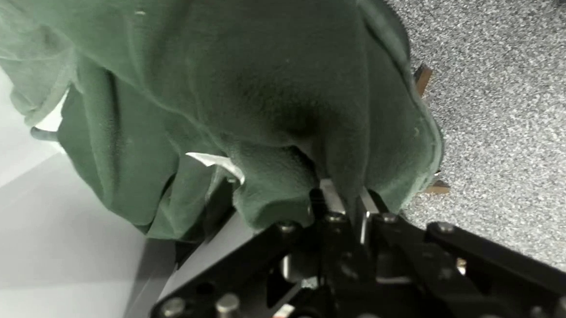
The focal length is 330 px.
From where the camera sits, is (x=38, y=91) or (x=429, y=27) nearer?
(x=38, y=91)

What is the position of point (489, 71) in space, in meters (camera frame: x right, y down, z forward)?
(0.522, -0.220, 0.852)

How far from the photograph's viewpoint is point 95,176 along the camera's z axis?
460 millimetres

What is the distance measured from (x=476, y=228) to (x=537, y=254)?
223 millimetres

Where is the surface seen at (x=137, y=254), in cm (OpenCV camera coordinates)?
(-30.5, 20.0, 68.9)

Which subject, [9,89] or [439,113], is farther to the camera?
[439,113]

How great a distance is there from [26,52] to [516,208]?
3.996 ft

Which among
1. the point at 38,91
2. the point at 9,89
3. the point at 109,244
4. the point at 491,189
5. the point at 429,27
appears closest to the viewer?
the point at 38,91

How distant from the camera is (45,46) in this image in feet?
1.175

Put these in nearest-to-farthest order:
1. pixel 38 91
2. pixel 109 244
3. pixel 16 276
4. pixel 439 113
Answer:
pixel 38 91 → pixel 16 276 → pixel 109 244 → pixel 439 113

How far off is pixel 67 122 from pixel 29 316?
0.323 metres

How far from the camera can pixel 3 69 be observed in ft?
1.269

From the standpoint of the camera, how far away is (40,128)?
0.481 m

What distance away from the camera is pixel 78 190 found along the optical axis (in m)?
0.709

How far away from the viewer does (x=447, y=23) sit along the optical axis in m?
0.813

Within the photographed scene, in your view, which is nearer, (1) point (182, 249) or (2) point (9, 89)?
(2) point (9, 89)

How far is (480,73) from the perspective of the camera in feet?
2.810

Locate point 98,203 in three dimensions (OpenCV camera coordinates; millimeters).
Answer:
(-402, 98, 716)

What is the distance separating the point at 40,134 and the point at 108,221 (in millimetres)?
270

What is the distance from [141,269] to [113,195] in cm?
28.2

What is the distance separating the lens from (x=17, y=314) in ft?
1.631

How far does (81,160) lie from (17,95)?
11.8 cm

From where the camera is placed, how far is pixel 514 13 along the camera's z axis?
0.786 m
